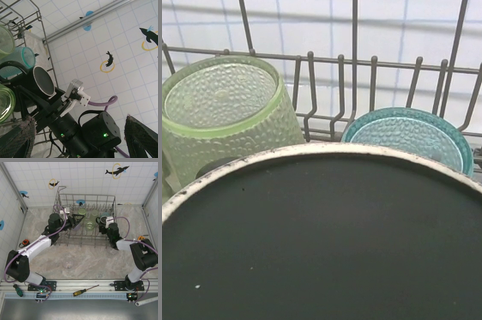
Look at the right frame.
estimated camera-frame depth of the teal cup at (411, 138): 146mm
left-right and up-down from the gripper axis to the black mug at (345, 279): 2mm to the right / 18mm up
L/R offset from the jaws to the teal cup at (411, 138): 32mm to the right
